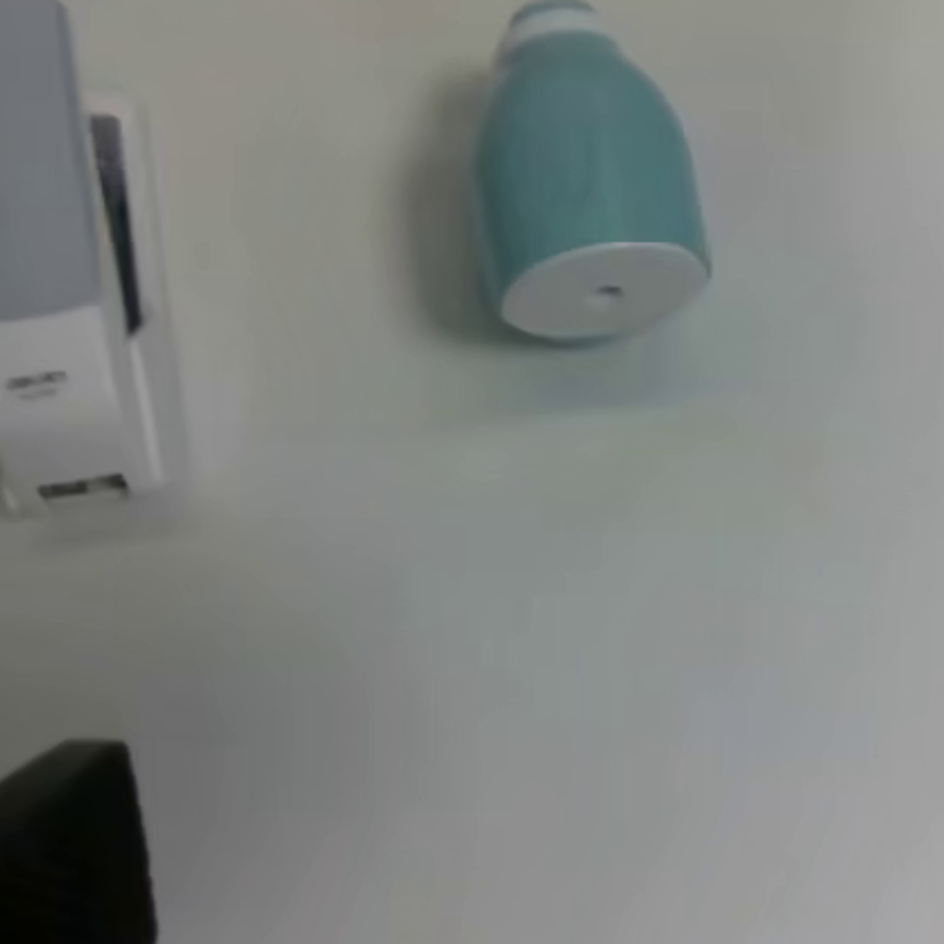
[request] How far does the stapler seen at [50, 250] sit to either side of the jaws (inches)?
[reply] 6.5 inches left
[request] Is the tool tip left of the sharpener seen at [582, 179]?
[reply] No
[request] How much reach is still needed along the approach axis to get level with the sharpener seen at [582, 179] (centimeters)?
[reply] Approx. 25.6 centimeters
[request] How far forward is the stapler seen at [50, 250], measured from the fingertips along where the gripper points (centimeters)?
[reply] Approx. 25.5 centimeters
